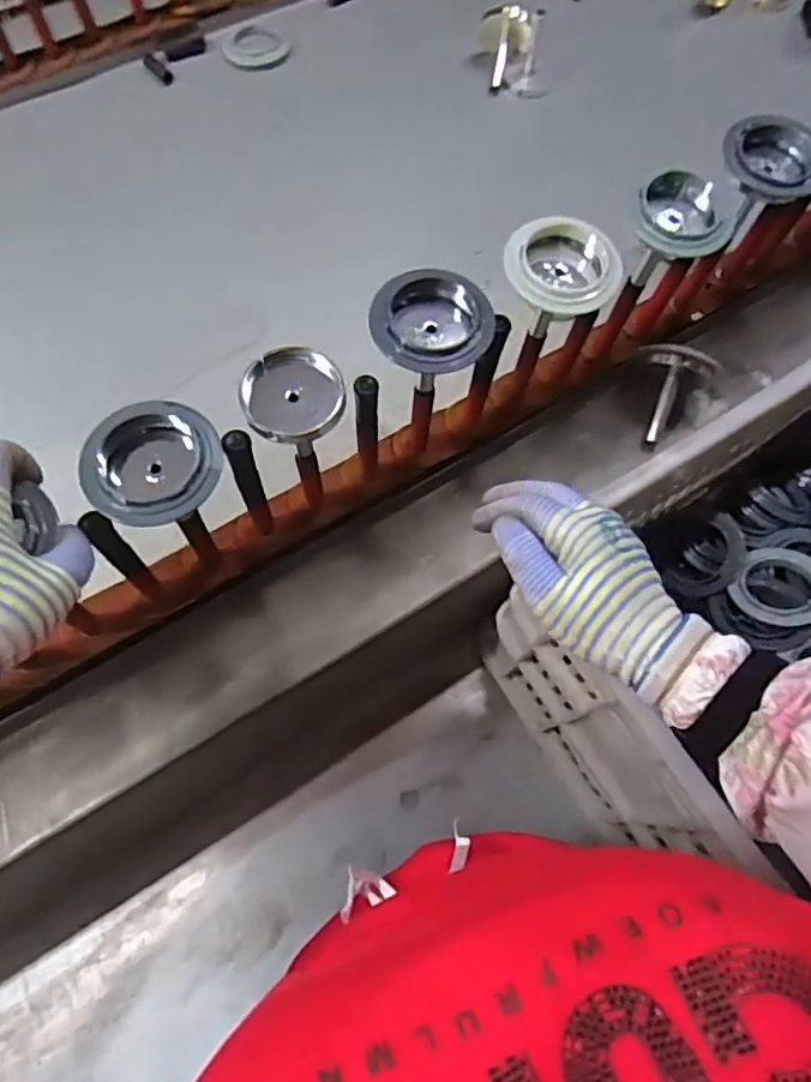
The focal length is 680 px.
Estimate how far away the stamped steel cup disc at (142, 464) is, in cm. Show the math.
Endpoints: (78, 464), (223, 464)
Physical size ≈ 8.6 cm
Size in pixels = 223 − 78 = 145 px
Distance = focal length × physical size / size in pixels = 680 × 8.6 / 145 = 40.3 cm
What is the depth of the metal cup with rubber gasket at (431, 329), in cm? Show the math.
Endpoints: (368, 322), (495, 322)
Physical size ≈ 8.3 cm
Size in pixels = 495 − 368 = 127 px
Distance = focal length × physical size / size in pixels = 680 × 8.3 / 127 = 44.4 cm
